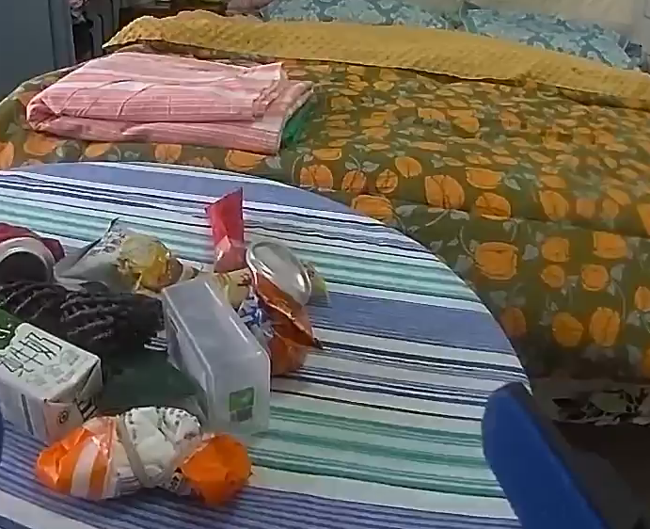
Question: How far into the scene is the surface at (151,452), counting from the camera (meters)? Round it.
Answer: 0.26

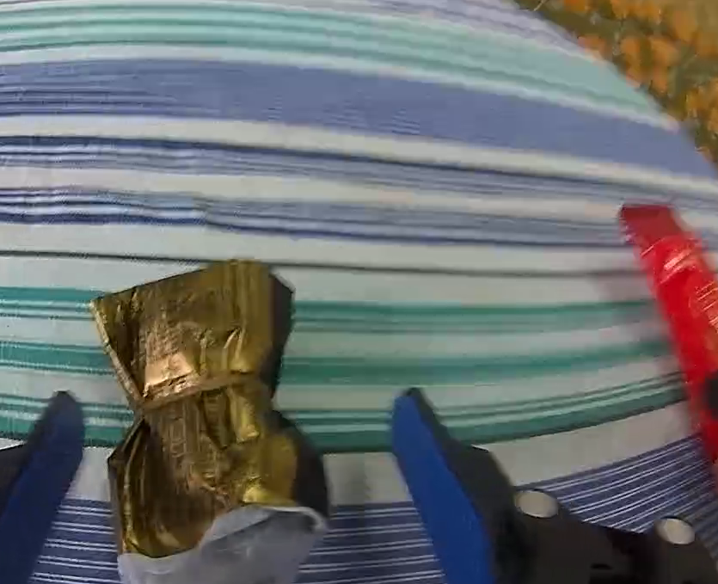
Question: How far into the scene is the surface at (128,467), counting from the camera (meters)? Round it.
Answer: 0.10

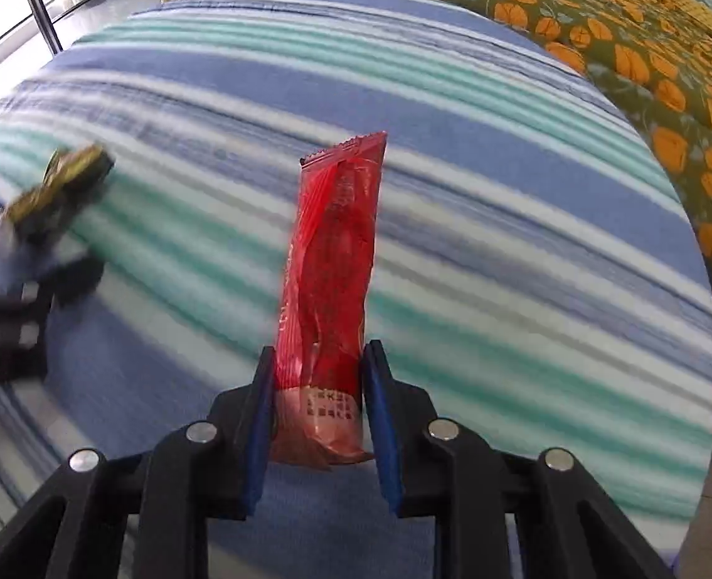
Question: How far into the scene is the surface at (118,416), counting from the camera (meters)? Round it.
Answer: 0.13

